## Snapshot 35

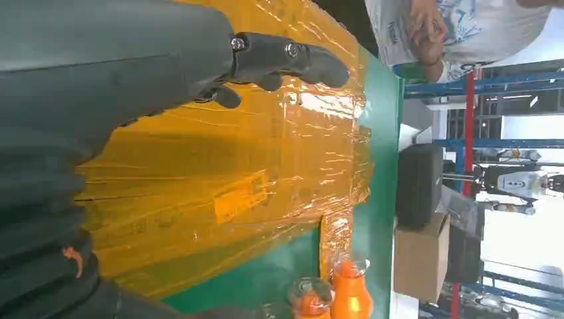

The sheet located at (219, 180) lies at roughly 277 mm from the camera.
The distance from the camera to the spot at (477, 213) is 1045 mm.
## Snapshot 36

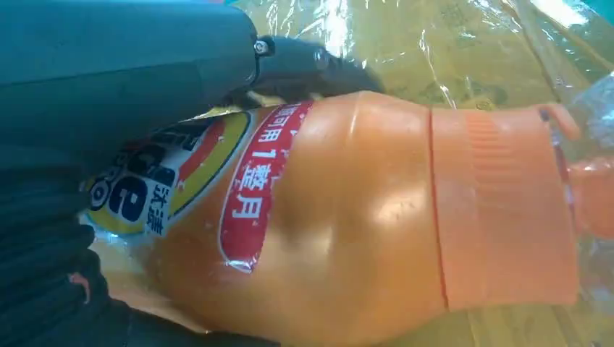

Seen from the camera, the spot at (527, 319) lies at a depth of 99 mm.
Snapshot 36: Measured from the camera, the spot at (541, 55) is 162 mm away.
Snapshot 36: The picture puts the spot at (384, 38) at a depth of 224 mm.
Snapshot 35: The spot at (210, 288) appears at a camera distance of 278 mm.
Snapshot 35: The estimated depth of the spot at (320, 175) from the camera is 441 mm.
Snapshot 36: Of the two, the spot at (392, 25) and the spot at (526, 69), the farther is the spot at (392, 25).
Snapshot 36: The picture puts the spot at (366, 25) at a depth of 244 mm.
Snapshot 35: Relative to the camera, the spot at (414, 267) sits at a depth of 814 mm.
